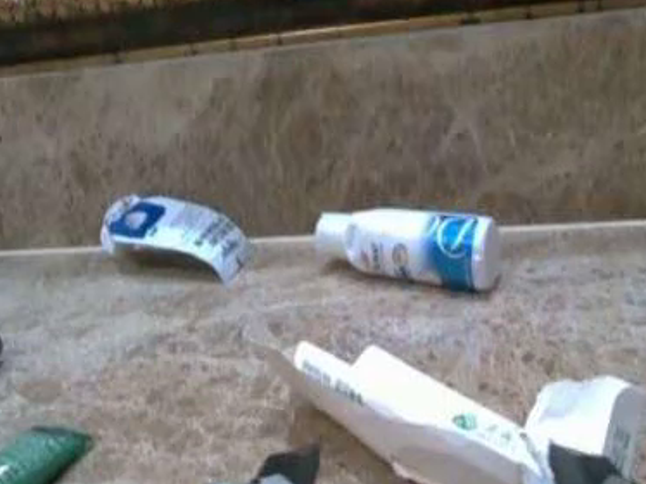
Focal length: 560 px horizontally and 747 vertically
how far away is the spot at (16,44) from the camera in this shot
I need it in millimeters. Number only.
533
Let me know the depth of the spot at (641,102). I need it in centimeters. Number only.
39.5
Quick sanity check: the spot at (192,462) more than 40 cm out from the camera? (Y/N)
N
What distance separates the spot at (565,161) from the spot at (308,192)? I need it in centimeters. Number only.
21.4
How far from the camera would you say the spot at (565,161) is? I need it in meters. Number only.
0.422
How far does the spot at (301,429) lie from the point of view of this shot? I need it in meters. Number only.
0.296
